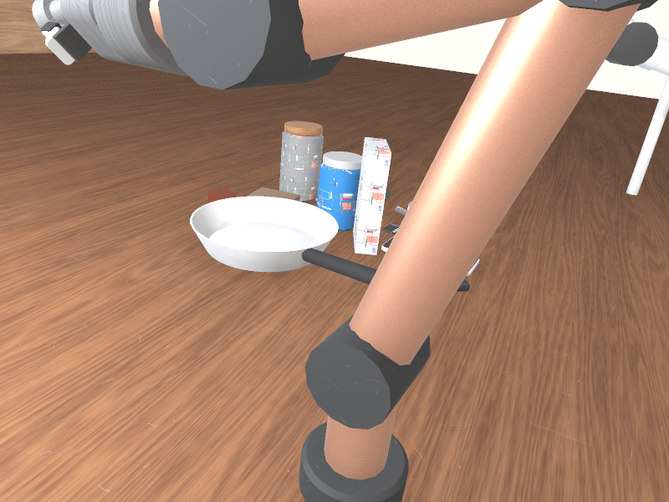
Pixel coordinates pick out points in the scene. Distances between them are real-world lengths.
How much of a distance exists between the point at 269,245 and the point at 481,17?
25.12 inches

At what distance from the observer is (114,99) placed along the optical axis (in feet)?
6.172

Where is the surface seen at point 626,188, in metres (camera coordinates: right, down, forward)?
(0.830, -0.177, 1.437)

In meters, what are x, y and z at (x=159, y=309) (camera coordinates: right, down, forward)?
(-0.223, 0.074, 0.643)

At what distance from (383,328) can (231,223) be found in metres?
0.621

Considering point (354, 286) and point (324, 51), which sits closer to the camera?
point (324, 51)

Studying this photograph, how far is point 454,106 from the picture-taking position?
2.636 meters

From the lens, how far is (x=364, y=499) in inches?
14.91

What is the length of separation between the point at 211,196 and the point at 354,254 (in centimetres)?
32.2

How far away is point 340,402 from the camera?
13.96 inches

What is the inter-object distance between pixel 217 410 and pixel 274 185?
72.3cm

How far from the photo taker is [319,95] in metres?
2.510

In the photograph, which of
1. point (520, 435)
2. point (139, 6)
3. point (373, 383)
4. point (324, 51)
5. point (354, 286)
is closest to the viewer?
point (324, 51)

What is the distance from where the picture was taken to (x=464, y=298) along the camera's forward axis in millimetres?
750

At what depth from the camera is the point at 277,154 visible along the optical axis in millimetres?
1399

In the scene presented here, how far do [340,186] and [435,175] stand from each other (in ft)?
2.022

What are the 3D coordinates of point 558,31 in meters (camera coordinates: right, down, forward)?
(0.100, -0.099, 0.227)

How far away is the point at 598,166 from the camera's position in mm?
1672

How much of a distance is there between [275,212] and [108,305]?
1.218 feet

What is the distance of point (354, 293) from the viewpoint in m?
0.731

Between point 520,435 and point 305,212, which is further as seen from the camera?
point 305,212

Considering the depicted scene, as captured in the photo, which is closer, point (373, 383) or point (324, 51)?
point (324, 51)

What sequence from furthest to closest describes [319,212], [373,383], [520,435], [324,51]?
[319,212] > [520,435] > [373,383] > [324,51]
